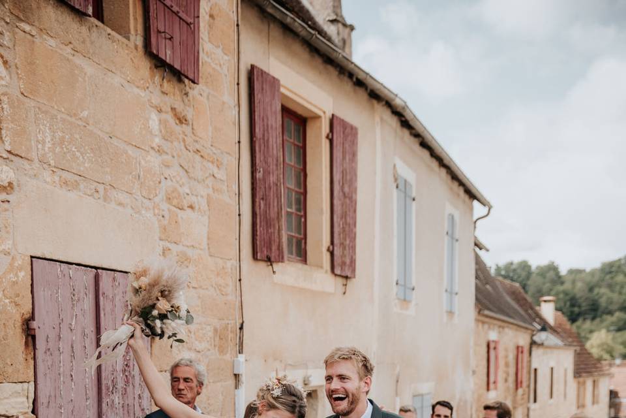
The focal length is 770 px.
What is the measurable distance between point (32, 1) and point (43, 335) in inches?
60.1

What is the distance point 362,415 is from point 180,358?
4.38ft

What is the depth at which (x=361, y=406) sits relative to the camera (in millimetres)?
3590

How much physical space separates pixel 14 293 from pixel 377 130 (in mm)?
6477

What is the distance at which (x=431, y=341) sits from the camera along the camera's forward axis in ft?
38.5

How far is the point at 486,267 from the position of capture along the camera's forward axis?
71.2 feet

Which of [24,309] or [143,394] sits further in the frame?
[143,394]

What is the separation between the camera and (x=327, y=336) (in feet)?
25.4

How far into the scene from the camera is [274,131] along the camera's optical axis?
666cm

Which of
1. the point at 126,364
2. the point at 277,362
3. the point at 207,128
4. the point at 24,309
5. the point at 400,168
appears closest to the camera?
the point at 24,309

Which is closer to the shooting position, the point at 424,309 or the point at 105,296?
the point at 105,296

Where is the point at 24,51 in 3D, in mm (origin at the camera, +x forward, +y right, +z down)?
(3469, -1299, -709)

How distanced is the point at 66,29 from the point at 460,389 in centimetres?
1145

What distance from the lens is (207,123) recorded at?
5.13m

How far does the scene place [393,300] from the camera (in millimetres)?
9758

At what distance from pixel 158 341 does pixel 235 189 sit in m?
1.39

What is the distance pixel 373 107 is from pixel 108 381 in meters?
5.98

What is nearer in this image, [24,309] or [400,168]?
[24,309]

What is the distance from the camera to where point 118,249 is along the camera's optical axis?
13.5ft

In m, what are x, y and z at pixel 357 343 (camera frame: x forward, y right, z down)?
(8.55, 0.50, 1.49)

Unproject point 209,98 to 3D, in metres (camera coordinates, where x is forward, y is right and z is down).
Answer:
(5.19, -0.70, -0.74)

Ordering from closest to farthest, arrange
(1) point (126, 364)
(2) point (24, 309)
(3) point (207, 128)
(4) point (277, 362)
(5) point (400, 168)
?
(2) point (24, 309)
(1) point (126, 364)
(3) point (207, 128)
(4) point (277, 362)
(5) point (400, 168)

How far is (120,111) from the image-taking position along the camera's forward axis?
4.20 metres
